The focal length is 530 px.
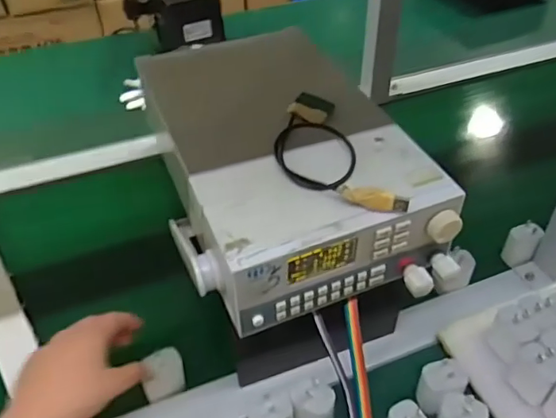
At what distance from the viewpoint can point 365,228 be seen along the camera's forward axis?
0.433 meters

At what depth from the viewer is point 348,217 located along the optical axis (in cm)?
43.3

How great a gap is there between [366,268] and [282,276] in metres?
0.083

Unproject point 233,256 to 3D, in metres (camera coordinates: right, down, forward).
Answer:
(-0.034, 0.036, 0.410)

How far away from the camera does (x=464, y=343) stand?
0.556m

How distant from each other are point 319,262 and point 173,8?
66.7cm

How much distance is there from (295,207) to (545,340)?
28.5 centimetres

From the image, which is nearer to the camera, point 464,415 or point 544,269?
point 464,415

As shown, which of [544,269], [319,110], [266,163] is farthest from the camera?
[544,269]

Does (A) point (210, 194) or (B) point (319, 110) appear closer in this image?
(A) point (210, 194)

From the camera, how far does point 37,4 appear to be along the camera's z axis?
2.087m

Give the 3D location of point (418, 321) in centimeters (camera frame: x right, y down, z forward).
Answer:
(16.9, 13.3, 62.8)

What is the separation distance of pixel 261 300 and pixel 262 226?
0.206 feet

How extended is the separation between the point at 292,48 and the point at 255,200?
8.54 inches

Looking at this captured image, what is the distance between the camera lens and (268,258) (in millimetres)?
410

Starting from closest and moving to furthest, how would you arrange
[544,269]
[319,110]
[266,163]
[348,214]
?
[348,214]
[266,163]
[319,110]
[544,269]

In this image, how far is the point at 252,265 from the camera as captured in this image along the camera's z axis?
405 millimetres

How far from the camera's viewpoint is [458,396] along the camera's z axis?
474 millimetres

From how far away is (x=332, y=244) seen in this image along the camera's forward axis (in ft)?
1.412

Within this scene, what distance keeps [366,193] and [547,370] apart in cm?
24.7

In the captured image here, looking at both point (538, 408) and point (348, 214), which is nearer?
point (348, 214)

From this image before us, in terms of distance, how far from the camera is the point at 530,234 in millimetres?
628

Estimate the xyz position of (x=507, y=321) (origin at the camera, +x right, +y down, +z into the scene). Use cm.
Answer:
(22.9, 11.1, 52.0)
